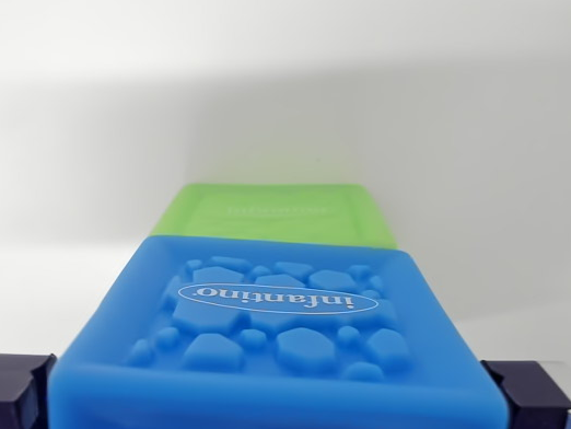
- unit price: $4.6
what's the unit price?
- $4.6
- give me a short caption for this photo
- gripper holding a toy block near another
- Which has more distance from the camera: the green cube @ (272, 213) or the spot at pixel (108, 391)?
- the green cube @ (272, 213)
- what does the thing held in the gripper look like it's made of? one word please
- rubber
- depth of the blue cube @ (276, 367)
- 2.9 inches
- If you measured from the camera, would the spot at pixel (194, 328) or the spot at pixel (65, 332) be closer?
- the spot at pixel (194, 328)
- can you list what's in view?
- a blue block, a green block and dark gripper fingers
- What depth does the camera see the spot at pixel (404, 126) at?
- 6.3 inches
